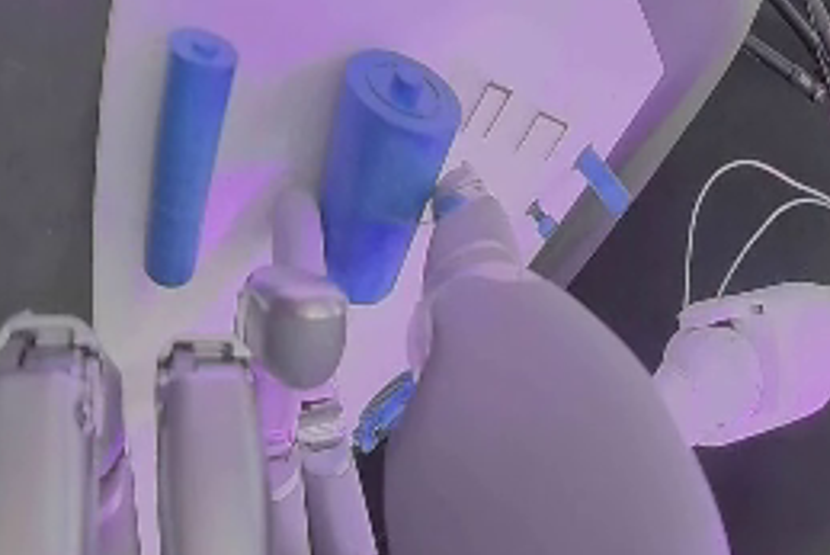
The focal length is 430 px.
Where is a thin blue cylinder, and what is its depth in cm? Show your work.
Location: (190, 149)
Edge pixels: (171, 287), (204, 33)
Apparent size = √((204 - 171)² + (287 - 33)²) = 256 px
True size ≈ 4.9 cm
Depth = focal length · true size / apparent size = 430 · 4.9 / 256 = 8.2 cm
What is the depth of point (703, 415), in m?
0.327
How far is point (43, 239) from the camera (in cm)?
8.5
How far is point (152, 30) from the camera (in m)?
0.071
